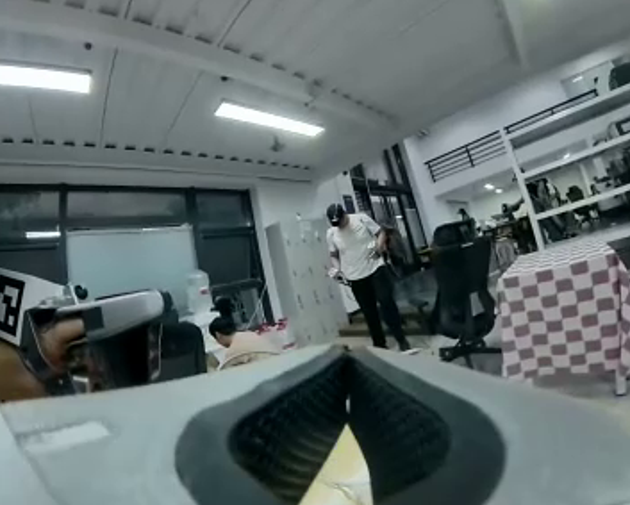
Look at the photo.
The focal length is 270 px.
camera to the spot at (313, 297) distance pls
3969 mm
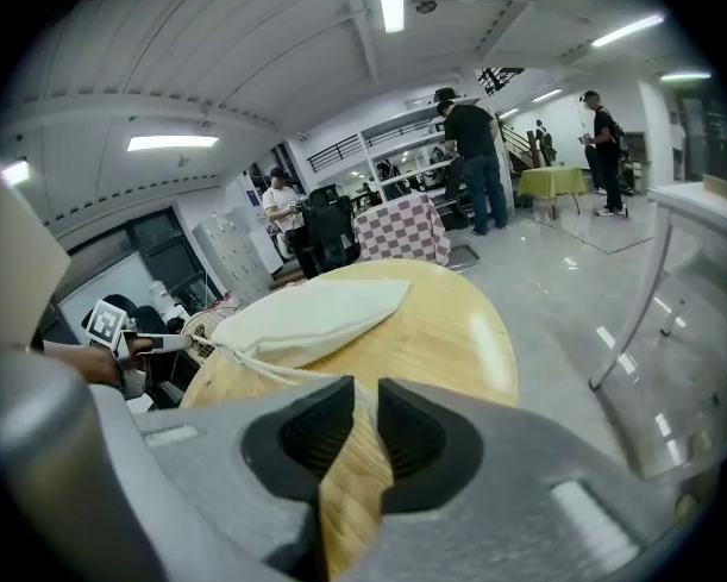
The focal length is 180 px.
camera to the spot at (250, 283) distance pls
3314 mm
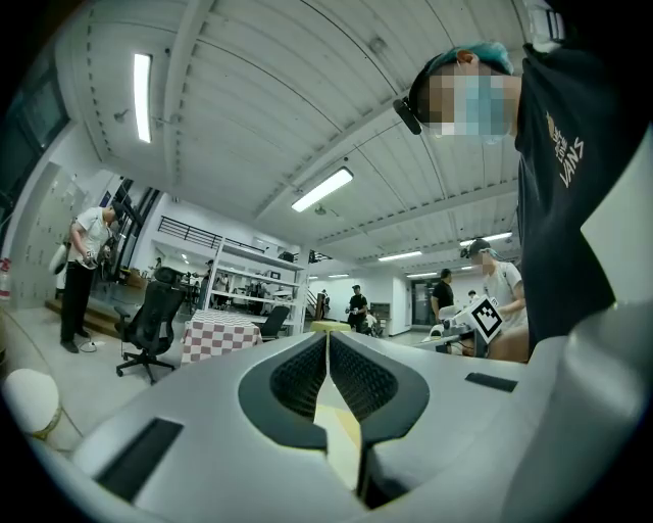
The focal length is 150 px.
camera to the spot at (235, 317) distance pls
1672 mm
